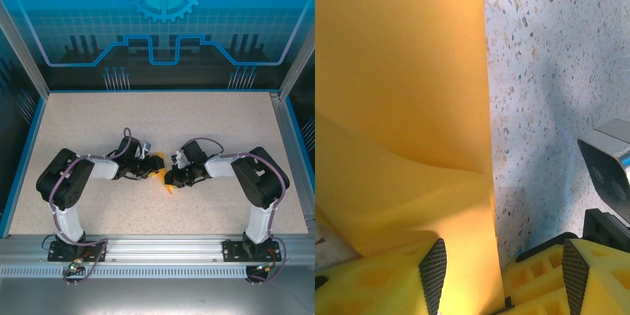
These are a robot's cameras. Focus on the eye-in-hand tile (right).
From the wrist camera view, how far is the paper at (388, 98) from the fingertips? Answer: 6.4 cm
